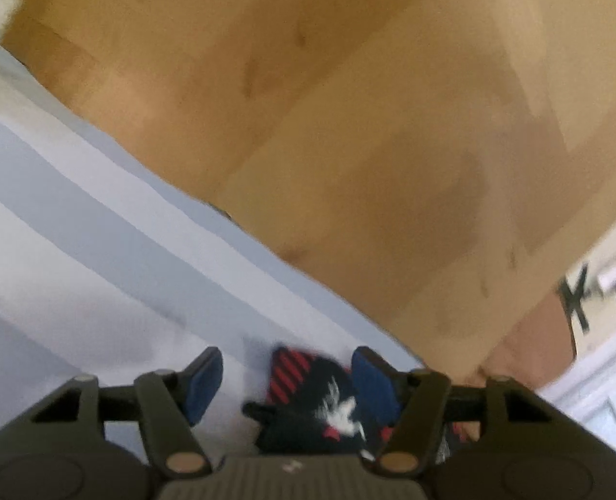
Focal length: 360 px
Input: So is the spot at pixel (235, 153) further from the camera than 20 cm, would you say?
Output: yes
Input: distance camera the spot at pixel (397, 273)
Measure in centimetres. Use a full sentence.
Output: The depth of the spot at pixel (397, 273) is 41.3 cm.
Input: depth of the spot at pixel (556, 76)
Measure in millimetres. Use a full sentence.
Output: The distance between the lens and the spot at pixel (556, 76) is 279 mm.
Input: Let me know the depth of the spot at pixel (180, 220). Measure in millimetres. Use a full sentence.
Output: The spot at pixel (180, 220) sits 273 mm from the camera.
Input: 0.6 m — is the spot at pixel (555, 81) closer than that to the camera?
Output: yes
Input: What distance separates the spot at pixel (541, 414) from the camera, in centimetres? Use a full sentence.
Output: Measured from the camera, the spot at pixel (541, 414) is 7.0 cm away.
